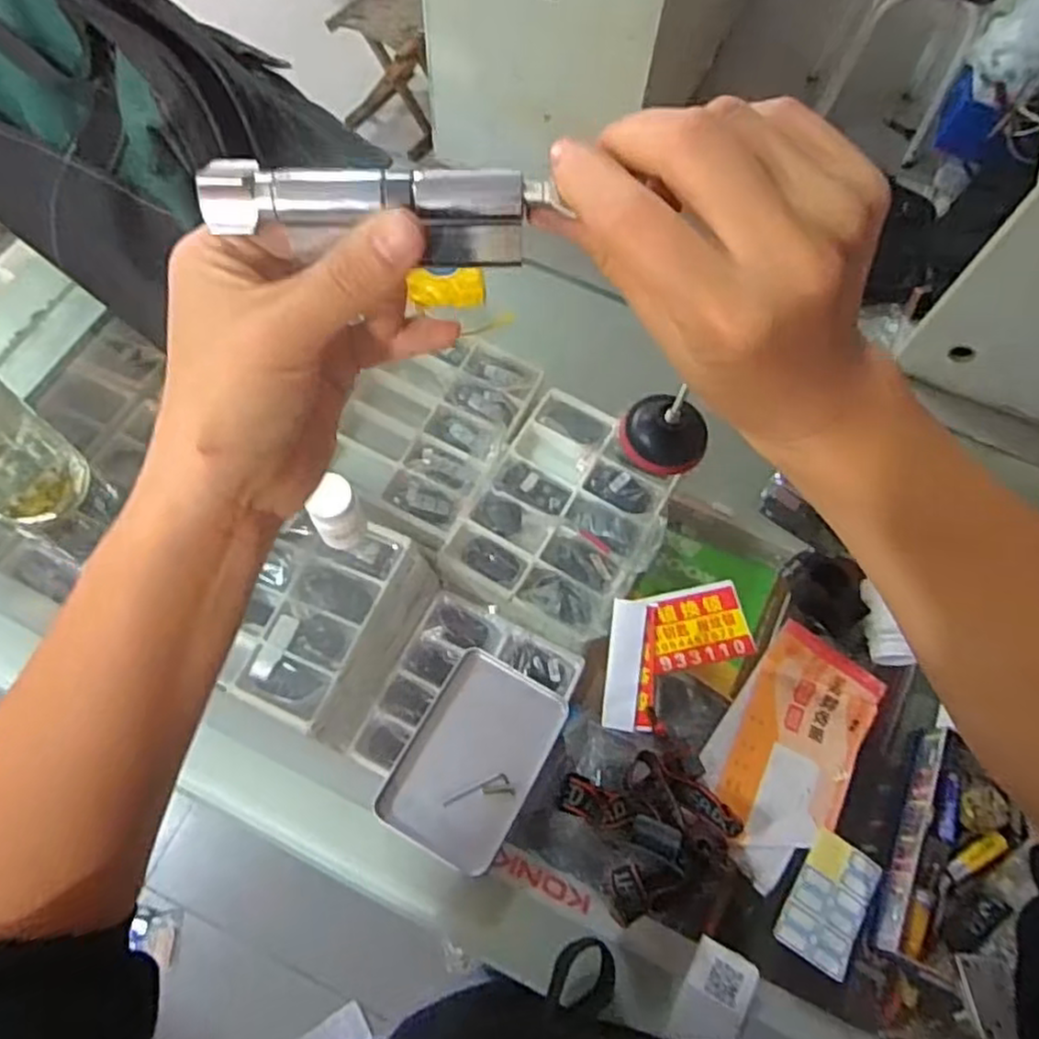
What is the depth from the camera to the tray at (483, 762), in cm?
50.2
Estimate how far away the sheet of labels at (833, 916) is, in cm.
48.2
